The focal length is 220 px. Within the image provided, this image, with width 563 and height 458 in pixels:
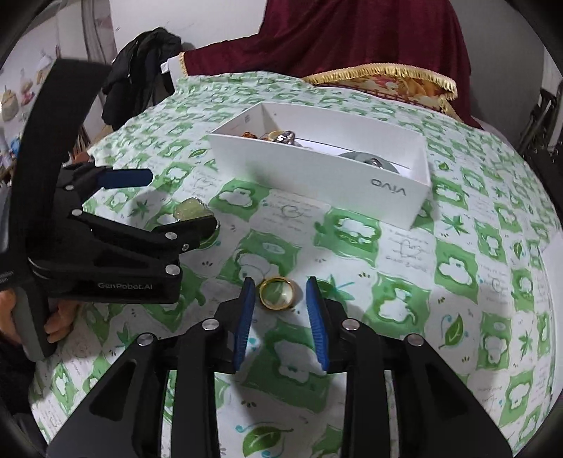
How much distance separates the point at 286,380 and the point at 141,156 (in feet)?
1.03

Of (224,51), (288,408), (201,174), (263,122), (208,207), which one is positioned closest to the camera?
(288,408)

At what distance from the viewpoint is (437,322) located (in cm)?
9.9

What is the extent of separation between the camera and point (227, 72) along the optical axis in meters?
0.43

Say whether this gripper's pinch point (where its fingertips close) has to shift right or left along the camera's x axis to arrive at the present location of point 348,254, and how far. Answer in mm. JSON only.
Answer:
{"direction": "right", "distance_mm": 44}

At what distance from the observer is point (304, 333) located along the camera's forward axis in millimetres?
108

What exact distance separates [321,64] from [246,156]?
1.252 feet

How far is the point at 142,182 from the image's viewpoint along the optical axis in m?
0.18

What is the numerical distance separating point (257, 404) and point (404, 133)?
242mm

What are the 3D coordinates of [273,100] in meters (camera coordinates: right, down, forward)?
(-0.012, -0.235, 0.341)

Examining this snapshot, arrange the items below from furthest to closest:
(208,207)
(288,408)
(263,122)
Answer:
1. (263,122)
2. (208,207)
3. (288,408)

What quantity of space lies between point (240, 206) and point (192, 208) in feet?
0.14

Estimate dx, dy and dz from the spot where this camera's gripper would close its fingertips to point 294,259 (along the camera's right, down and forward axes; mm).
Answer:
(8, -18, 9)

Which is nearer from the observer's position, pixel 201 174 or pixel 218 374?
pixel 218 374

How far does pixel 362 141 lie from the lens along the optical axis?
20.1 cm

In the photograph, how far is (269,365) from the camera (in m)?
0.10

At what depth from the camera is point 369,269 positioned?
129 mm

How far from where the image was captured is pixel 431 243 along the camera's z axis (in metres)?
0.14

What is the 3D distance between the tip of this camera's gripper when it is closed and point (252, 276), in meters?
0.02

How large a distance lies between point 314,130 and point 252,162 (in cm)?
9.4

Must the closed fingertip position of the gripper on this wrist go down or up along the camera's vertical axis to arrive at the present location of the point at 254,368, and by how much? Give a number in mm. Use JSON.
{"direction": "down", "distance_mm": 35}

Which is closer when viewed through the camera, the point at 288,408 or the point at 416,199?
the point at 288,408

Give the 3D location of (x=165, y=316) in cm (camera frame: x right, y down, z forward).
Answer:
(-7.2, 5.3, 11.5)

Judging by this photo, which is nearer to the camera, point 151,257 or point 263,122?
point 151,257

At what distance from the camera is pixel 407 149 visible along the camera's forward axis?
0.18 metres

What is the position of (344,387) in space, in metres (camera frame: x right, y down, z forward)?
(0.033, 0.079, 0.086)

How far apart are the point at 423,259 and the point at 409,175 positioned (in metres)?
0.10
